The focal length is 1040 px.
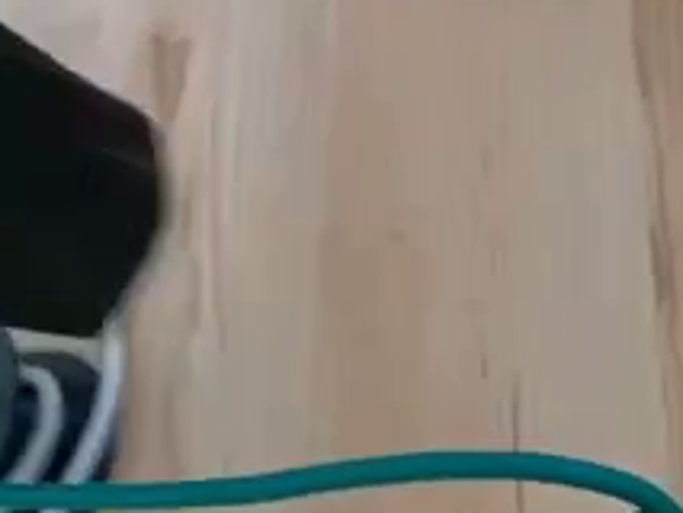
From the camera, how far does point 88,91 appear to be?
0.097 metres

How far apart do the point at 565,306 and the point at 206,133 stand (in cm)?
13.4

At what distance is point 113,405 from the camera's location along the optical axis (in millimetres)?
290

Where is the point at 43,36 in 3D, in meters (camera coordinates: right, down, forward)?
(-0.095, -0.071, 0.389)

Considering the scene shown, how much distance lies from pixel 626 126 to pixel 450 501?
0.101 metres

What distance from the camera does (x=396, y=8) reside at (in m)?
0.313

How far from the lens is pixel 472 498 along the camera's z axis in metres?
0.229

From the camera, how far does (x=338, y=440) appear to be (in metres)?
0.254

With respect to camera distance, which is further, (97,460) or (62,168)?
(97,460)

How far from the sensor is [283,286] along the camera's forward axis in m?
0.285

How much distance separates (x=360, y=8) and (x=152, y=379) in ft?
0.400

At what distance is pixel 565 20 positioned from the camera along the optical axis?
27.9cm

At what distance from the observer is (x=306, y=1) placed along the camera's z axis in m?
0.333

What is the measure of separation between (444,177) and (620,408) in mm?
83

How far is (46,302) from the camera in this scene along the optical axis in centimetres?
10.1

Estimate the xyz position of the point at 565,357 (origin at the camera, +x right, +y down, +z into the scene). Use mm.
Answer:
(51, 23, 233)

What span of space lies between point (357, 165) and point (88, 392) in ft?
0.303

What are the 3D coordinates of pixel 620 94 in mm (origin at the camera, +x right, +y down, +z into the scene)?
(70, -41, 259)

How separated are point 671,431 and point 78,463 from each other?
0.152 m
